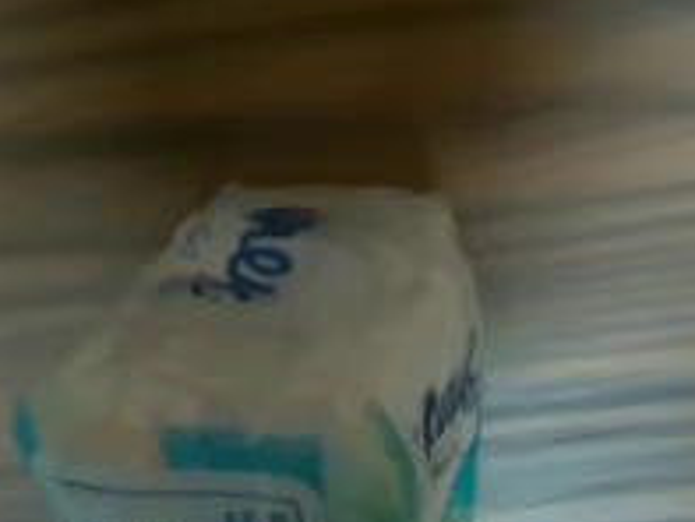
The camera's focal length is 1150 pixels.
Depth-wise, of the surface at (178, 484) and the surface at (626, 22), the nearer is the surface at (178, 484).
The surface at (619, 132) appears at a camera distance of 0.109 meters.
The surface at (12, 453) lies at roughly 0.121 meters from the camera.
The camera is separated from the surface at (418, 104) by 0.108 meters.
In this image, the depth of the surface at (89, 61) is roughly 0.107 meters.
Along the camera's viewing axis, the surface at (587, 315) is 0.115 meters out.
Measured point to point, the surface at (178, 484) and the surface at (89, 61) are 0.052 meters apart.
